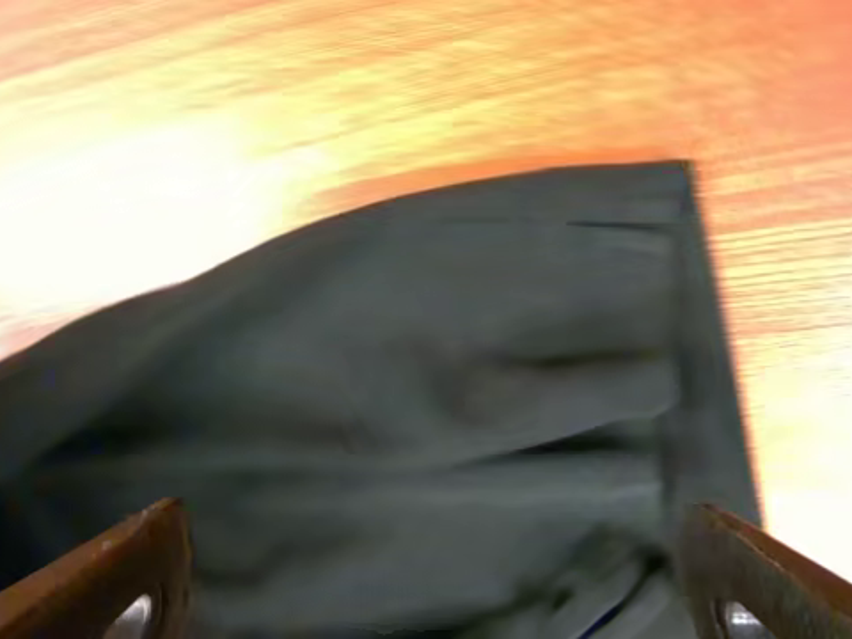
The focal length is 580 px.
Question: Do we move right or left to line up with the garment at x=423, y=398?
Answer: The garment at x=423, y=398? left.

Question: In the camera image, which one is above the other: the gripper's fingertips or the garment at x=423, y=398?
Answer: The garment at x=423, y=398 appears above the gripper's fingertips in the camera image.

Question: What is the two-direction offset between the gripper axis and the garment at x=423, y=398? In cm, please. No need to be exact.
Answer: You'd move 1 cm to the left and 6 cm down.

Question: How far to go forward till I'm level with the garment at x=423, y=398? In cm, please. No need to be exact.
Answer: 14 cm in the pointing direction.

